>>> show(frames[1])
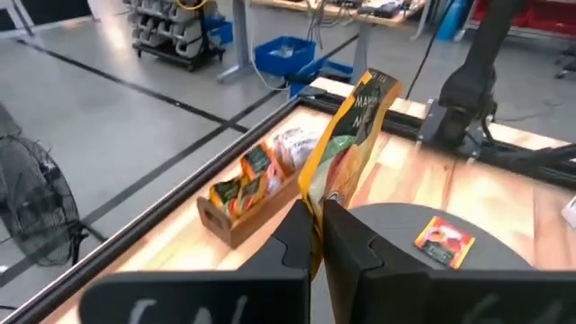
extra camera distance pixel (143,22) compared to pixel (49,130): 0.86 m
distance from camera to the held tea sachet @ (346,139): 0.11 m
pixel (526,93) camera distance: 2.69 m
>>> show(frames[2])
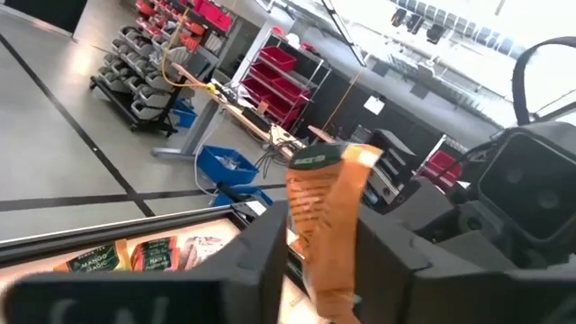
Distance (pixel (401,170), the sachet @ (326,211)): 0.13 m
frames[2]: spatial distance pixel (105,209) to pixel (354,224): 1.97 m
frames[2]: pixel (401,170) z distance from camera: 0.20 m
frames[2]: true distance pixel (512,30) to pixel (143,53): 3.84 m
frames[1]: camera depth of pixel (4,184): 1.14 m
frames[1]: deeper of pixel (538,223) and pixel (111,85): pixel (111,85)
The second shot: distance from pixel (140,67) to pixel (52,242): 2.82 m
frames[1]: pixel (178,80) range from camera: 2.82 m
